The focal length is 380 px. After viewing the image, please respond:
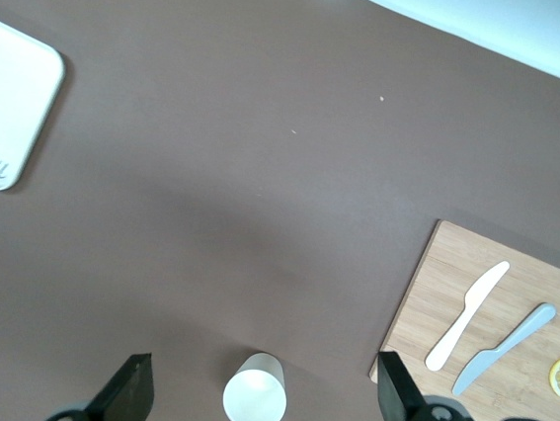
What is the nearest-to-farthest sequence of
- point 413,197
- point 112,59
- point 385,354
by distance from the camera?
point 385,354
point 413,197
point 112,59

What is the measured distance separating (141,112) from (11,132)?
0.629 feet

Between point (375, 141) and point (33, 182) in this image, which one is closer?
point (375, 141)

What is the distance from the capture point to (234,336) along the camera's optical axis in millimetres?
536

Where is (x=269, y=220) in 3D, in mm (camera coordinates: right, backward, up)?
(-15, -528, -15)

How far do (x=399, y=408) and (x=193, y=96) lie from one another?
49.9 centimetres

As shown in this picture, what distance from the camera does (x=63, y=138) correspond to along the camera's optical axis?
0.553 metres

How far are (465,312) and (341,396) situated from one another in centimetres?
20.5

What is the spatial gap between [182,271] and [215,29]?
33.9 centimetres

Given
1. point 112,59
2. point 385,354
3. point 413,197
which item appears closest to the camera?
point 385,354

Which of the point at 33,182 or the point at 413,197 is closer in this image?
the point at 413,197

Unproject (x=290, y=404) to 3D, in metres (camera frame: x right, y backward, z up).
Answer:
(0.015, -0.530, -0.274)

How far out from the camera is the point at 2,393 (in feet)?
1.863

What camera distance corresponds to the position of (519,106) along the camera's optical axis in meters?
0.496

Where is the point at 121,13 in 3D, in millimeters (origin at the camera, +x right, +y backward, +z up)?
(-221, -542, 275)

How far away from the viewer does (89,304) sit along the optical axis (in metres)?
0.554

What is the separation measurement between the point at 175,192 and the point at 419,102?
1.163 feet

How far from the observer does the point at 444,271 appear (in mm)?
496

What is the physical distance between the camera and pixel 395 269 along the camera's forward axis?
0.514 metres

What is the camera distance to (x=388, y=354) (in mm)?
141

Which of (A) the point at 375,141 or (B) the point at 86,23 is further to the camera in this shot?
(B) the point at 86,23

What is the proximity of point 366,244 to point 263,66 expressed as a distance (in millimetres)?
281

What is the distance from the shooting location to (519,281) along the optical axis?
487 millimetres
